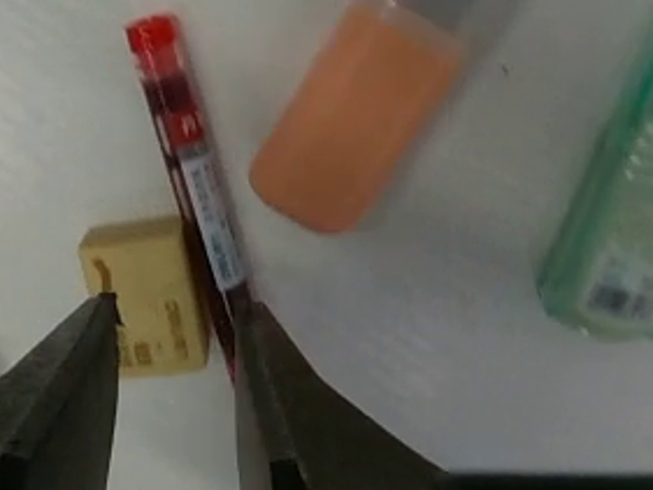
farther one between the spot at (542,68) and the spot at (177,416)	the spot at (177,416)
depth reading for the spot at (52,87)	7.1 in
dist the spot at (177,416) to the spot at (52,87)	3.3 in
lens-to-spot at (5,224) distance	7.6 in
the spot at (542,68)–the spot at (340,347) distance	2.9 in
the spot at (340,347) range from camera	8.2 in
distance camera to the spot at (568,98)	7.4 in
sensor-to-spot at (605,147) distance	7.4 in
